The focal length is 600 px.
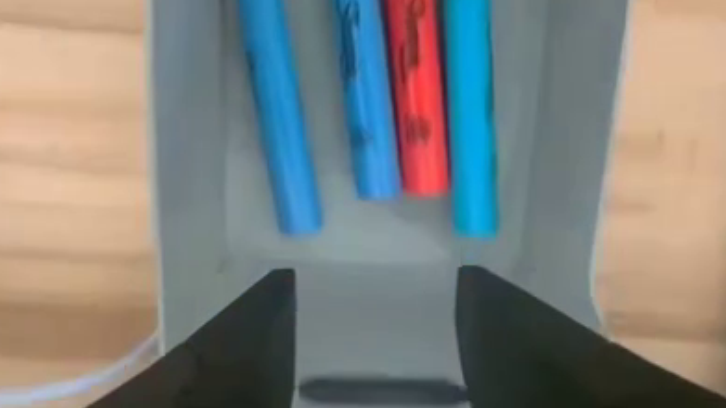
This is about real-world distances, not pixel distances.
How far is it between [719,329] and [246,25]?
24.2 cm

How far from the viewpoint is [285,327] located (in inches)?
3.26

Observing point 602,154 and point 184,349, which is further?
point 602,154

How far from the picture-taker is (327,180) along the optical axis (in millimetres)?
245

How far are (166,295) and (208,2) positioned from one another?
4.16 inches

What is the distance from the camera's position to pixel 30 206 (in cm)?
24.1

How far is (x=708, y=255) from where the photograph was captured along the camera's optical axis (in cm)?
26.8

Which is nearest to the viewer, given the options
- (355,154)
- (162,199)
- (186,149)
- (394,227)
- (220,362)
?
(220,362)

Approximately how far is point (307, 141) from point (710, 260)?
0.597 ft

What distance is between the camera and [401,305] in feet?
0.849

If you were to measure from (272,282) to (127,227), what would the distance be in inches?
6.85

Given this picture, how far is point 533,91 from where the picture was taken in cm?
23.6

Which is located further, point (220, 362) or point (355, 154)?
point (355, 154)

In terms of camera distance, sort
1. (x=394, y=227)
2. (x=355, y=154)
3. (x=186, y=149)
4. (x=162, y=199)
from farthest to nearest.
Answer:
(x=394, y=227)
(x=355, y=154)
(x=186, y=149)
(x=162, y=199)

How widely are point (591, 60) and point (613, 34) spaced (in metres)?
0.013

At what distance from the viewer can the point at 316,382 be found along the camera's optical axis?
26.4cm

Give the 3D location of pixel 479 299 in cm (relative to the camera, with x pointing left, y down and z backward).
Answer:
(-1.8, 1.4, -9.3)

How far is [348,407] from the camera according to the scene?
27.0 centimetres

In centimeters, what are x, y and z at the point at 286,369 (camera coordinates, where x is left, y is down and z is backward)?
(1.1, 2.4, -8.7)

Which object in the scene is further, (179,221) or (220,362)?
(179,221)

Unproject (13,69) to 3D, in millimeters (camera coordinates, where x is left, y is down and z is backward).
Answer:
(138, -53, -226)

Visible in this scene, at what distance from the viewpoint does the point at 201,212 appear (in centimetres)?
21.1

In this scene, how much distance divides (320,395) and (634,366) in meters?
0.211
